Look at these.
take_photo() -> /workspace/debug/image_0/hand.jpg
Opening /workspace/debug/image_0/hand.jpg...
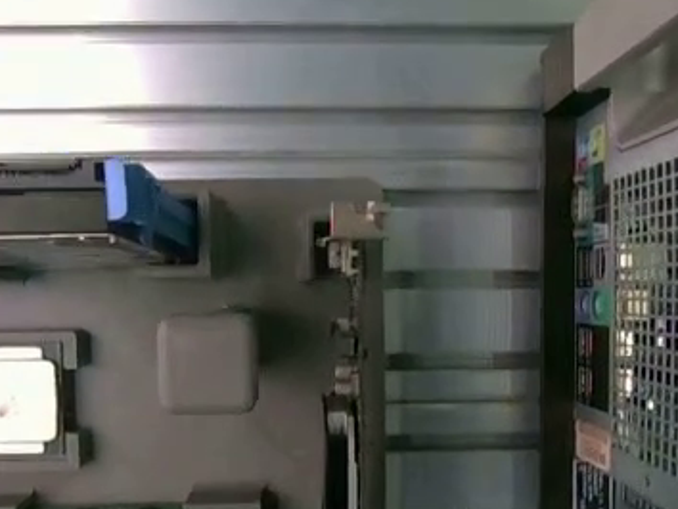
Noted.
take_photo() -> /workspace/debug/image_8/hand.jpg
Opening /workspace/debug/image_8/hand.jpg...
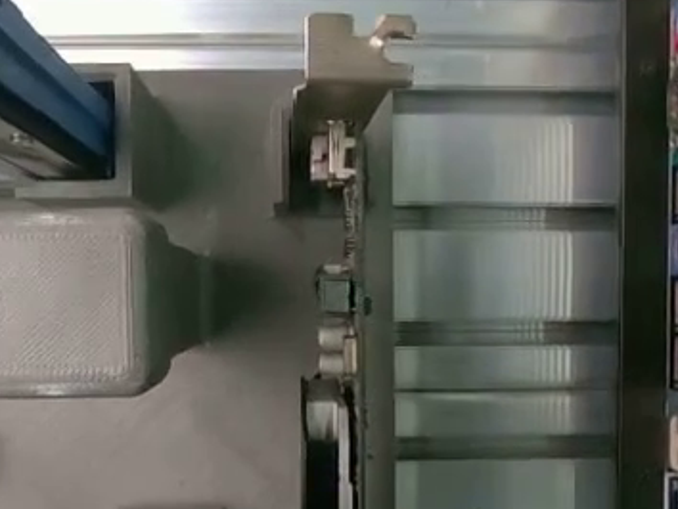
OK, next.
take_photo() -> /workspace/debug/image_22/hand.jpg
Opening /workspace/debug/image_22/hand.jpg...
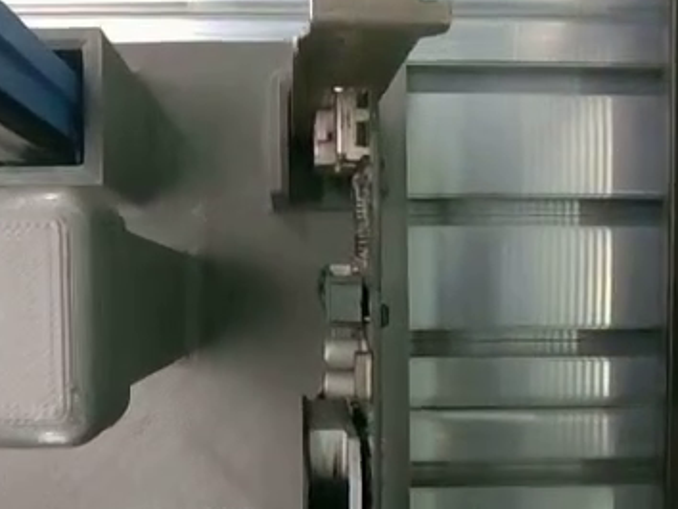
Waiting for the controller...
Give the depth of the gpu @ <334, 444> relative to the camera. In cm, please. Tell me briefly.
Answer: That's 14.7 centimeters.
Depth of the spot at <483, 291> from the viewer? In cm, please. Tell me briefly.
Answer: Maybe 23.0 centimeters.
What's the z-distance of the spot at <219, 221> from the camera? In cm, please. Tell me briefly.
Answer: It's roughly 22.2 centimeters from the lens.
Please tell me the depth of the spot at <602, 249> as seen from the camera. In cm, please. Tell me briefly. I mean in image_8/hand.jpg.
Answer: I'd estimate 26.5 centimeters.
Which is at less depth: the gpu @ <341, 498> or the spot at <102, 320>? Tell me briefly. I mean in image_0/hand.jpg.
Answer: The closer one is the gpu @ <341, 498>.
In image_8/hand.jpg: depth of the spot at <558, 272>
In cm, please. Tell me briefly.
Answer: Roughly 26.4 centimeters from the viewpoint.
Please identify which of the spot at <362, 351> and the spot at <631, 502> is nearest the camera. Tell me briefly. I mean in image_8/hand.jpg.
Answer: The spot at <362, 351>, I think.
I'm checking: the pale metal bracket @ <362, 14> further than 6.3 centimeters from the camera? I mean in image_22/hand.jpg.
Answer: yep
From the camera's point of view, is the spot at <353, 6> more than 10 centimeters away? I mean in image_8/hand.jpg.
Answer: yep
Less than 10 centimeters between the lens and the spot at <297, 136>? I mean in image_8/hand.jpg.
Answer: nope
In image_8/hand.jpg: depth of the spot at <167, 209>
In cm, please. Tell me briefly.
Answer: I'd say 25.2 centimeters.
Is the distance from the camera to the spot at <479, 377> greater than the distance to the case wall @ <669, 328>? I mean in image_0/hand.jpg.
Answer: yep
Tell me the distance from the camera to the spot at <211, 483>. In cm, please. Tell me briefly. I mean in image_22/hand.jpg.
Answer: 21.8 centimeters, roughly.
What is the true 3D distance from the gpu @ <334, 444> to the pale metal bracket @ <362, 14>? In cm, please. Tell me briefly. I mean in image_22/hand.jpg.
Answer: I get 8.2 centimeters.
